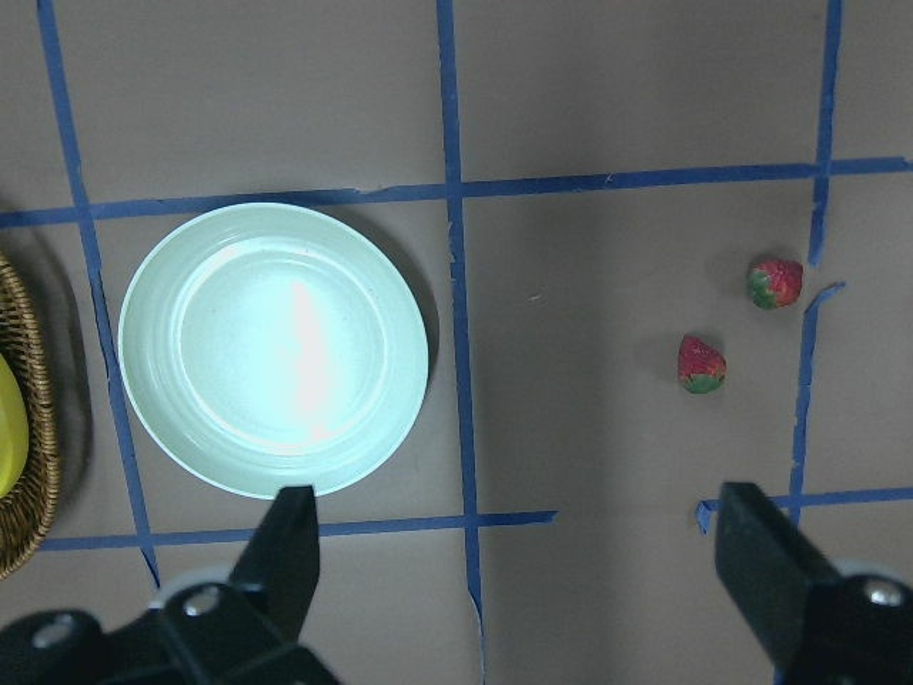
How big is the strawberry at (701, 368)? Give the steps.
Real size ≈ 3.4 cm
Edges: (701, 341), (701, 393)
Size in the image = 393 − 341 = 52 px
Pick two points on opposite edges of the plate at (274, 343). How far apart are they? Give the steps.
Real size ≈ 19.8 cm
Edges: (119, 350), (427, 350)
Size in the image = 427 − 119 = 308 px
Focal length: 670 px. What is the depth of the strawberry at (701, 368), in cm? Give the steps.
Depth = focal length × real size ÷ size in the image = 670 × 3.4 ÷ 52 = 43.8 cm
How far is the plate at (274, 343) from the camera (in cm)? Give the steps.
Depth = focal length × real size ÷ size in the image = 670 × 19.8 ÷ 308 = 43.1 cm
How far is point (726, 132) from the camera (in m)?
0.424
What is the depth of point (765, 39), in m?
0.411
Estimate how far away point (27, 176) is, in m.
0.418
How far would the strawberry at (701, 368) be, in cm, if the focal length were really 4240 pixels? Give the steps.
Depth = focal length × real size ÷ size in the image = 4240 × 3.4 ÷ 52 = 277.2 cm
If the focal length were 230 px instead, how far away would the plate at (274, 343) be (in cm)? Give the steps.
Depth = focal length × real size ÷ size in the image = 230 × 19.8 ÷ 308 = 14.8 cm
